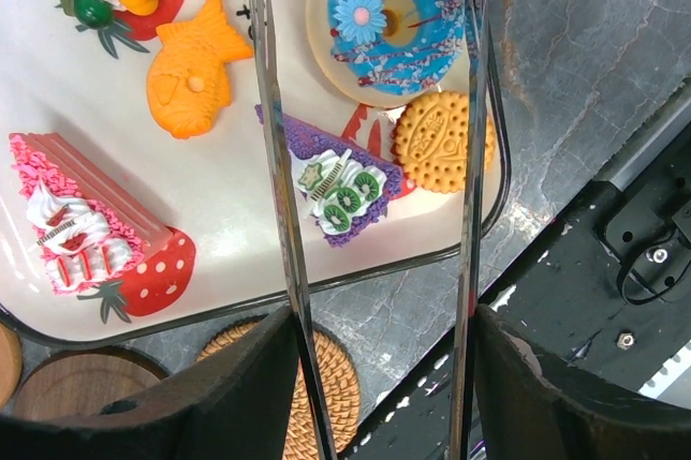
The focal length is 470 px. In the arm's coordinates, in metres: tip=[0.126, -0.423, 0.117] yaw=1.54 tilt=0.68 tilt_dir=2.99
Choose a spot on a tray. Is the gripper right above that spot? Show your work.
Tray: pixel (32, 74)
Spot straight below the gripper: (367, 259)
Offset right in the image ≈ -0.151 m
Offset up in the image ≈ 0.089 m
Image right, in the arm's axes = (cos(yaw), sin(yaw)) = (cos(1.54), sin(1.54)) = (0.031, 1.000)
Image up, in the arm's axes = (-sin(yaw), cos(yaw)) = (-1.000, 0.031)
Move = offset right × image right + offset up × image up = -0.151 × (0.031, 1.000) + 0.089 × (-1.000, 0.031) = (-0.094, -0.148) m
Goal = tip + move = (0.126, -0.423) + (-0.094, -0.148) = (0.032, -0.571) m
Length of the move = √((-0.094)² + (-0.148)²) = 0.175 m
Lined up (within 0.02 m)? 0.175 ≥ 0.02, so no
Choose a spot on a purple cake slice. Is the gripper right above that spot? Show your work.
Purple cake slice: pixel (310, 142)
Spot straight below the gripper: (367, 259)
Offset right in the image ≈ -0.025 m
Offset up in the image ≈ 0.057 m
Image right, in the arm's axes = (cos(yaw), sin(yaw)) = (cos(1.54), sin(1.54)) = (0.031, 1.000)
Image up, in the arm's axes = (-sin(yaw), cos(yaw)) = (-1.000, 0.031)
Move = offset right × image right + offset up × image up = -0.025 × (0.031, 1.000) + 0.057 × (-1.000, 0.031) = (-0.058, -0.023) m
Goal = tip + move = (0.126, -0.423) + (-0.058, -0.023) = (0.068, -0.446) m
Length of the move = √((-0.058)² + (-0.023)²) = 0.062 m
Lined up (within 0.02 m)? 0.062 ≥ 0.02, so no
